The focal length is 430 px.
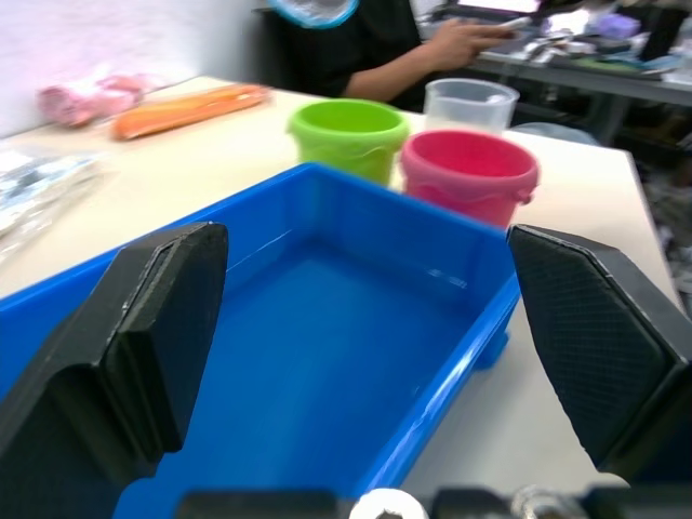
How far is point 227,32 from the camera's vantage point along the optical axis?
2.799 feet

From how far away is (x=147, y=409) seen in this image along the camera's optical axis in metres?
0.064

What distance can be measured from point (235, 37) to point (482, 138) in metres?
0.700

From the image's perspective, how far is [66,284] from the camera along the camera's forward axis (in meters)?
0.217

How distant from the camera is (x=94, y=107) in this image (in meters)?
0.598

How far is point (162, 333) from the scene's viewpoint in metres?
0.061

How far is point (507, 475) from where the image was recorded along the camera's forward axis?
0.211m

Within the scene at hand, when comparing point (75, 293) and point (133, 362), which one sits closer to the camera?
point (133, 362)

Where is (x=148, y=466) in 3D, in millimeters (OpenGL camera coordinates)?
(-31, -33, -67)

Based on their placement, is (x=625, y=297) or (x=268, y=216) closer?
(x=625, y=297)

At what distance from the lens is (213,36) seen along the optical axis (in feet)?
2.720

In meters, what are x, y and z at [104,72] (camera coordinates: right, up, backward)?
(-0.377, 0.288, -0.656)

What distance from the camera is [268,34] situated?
3.157 ft

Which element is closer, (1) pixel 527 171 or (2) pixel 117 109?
(1) pixel 527 171

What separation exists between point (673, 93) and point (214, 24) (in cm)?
104.3

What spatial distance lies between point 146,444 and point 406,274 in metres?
0.261

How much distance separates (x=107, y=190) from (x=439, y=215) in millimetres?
355
